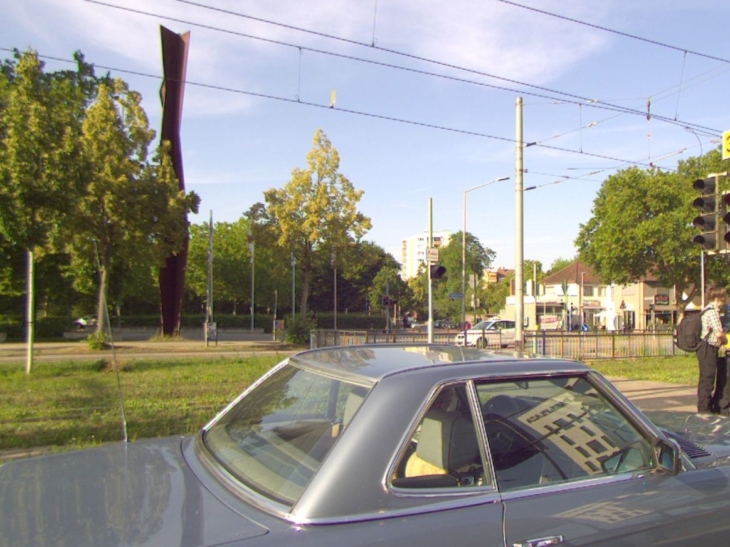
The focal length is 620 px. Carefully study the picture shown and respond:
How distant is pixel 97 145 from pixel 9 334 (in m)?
13.4

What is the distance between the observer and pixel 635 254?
195 feet

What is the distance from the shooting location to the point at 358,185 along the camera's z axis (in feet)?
108

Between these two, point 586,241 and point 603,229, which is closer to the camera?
point 603,229

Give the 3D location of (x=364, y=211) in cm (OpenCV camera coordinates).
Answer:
(2, -318, 3345)

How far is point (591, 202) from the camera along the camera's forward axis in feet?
194

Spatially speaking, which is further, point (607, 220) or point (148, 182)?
point (607, 220)

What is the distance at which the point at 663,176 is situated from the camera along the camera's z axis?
2065 inches

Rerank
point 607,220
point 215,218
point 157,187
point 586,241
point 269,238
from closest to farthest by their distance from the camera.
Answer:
1. point 157,187
2. point 269,238
3. point 607,220
4. point 586,241
5. point 215,218

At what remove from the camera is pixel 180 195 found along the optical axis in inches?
1098

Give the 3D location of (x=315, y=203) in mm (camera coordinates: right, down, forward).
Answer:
(-2375, -3231, 30744)

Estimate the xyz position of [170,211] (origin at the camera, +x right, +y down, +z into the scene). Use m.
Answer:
(-8.71, -2.64, 28.93)

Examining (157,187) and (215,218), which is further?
(215,218)

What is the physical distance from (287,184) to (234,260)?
36.2 m

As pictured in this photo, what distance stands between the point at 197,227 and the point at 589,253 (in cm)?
3877

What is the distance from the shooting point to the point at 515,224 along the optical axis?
22179 millimetres

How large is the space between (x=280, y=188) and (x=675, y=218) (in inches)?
1536

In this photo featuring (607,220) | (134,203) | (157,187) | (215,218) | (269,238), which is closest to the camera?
(134,203)

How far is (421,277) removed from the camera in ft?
56.4

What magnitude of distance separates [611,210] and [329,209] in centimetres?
3009

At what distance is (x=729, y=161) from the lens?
8997 millimetres

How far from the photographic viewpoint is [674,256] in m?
57.4

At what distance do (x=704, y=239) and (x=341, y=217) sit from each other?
23.3m
